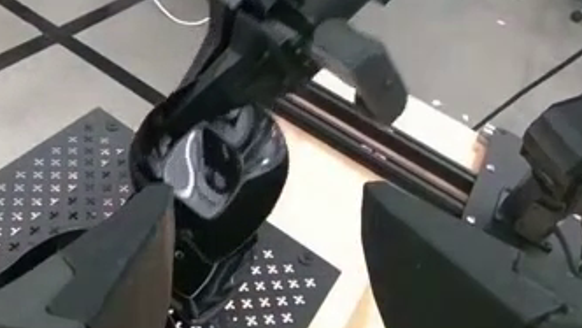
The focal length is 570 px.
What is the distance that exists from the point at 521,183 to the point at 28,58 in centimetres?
171.1

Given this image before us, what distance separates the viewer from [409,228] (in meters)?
0.088

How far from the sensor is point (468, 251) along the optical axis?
0.080m

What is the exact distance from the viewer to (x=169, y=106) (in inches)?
12.78

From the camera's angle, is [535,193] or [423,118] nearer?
[535,193]

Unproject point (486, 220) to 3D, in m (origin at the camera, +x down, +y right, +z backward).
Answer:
(0.058, 0.206, -0.644)

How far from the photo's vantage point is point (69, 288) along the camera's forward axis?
0.210 feet

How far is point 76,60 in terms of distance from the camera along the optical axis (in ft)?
6.300

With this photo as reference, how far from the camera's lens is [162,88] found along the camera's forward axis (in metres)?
1.961

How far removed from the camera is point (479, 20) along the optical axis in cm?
312.3

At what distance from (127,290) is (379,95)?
0.719ft

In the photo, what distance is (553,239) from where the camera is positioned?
2.121 feet

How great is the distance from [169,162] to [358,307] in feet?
0.936

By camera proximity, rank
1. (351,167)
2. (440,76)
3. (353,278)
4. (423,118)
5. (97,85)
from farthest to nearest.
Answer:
(440,76), (97,85), (423,118), (351,167), (353,278)

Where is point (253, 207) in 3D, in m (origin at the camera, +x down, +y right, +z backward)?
(0.025, -0.023, -0.330)

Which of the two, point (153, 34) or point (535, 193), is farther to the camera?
point (153, 34)

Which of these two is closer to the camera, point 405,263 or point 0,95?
point 405,263

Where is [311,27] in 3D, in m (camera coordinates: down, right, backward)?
(-0.072, 0.010, -0.298)

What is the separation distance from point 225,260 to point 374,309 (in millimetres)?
250

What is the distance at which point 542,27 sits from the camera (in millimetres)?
3286

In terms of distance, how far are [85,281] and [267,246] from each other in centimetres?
32.0

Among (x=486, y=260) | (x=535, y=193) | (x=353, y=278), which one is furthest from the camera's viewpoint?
(x=535, y=193)

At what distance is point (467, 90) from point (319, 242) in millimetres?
2165
